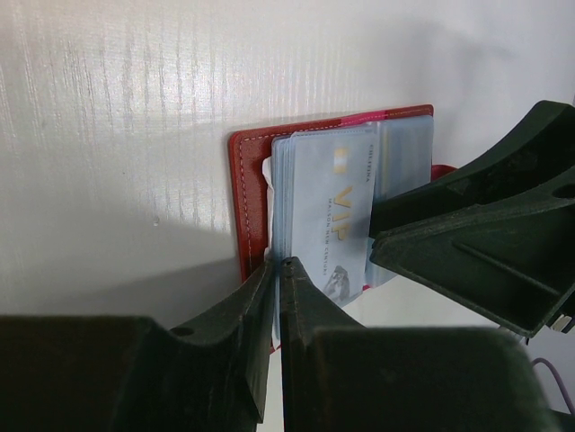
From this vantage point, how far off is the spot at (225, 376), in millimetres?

69 mm

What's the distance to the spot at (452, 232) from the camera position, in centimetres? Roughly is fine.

15 cm

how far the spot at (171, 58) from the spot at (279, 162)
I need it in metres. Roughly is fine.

0.05 m

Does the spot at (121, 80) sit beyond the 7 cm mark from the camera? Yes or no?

yes

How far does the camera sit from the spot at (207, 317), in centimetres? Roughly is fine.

9 cm

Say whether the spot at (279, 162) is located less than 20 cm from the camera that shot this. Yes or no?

yes

